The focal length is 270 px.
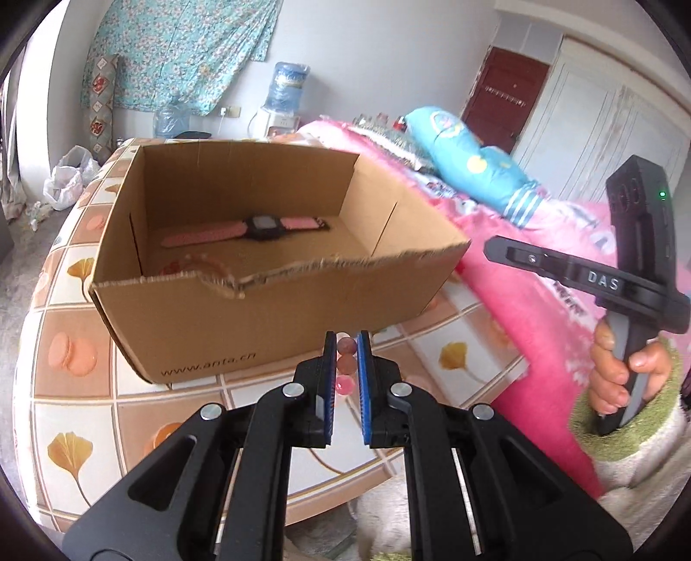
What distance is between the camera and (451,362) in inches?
10.63

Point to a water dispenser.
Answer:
[287,93]

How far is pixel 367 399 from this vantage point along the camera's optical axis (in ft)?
0.251

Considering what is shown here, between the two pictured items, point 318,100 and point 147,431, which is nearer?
point 147,431

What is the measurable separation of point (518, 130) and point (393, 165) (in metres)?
2.558

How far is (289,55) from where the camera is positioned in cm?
143.6

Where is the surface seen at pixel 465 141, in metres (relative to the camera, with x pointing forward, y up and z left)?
(0.678, 0.407, -0.359)

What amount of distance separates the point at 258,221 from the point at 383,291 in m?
0.198

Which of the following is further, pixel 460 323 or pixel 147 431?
pixel 460 323

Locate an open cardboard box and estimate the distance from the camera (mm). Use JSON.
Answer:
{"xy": [268, 311], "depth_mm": 155}

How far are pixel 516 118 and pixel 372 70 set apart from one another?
161.0 cm

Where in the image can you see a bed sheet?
(65, 432)

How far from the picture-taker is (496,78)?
2.048 m

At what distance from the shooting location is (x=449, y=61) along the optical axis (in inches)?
77.18

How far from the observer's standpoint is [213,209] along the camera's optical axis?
0.997ft

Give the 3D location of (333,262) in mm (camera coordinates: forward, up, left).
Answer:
(152, 7, 8)

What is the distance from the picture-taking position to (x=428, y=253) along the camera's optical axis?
0.673 ft

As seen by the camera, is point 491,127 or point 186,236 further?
point 491,127

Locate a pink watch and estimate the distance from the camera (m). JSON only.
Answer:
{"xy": [248, 230], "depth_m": 0.309}

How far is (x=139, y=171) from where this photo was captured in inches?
7.67

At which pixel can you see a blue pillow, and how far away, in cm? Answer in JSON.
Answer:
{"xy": [471, 160], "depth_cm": 65.7}

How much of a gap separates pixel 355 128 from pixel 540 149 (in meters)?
2.408
